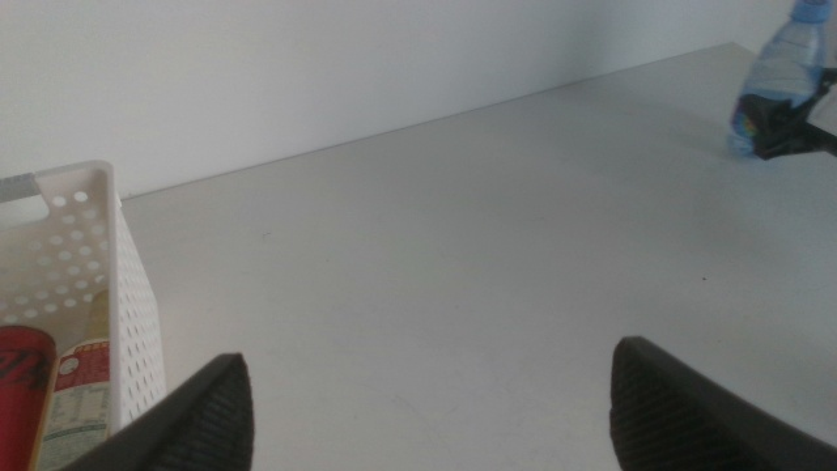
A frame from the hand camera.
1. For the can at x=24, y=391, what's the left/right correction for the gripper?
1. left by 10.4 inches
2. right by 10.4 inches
1.
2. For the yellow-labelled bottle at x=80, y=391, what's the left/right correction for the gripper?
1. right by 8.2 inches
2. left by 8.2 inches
2.
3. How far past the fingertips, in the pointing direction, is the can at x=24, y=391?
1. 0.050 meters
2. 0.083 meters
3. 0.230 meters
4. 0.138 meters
3.
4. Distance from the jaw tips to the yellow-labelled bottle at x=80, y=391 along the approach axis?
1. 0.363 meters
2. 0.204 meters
2.
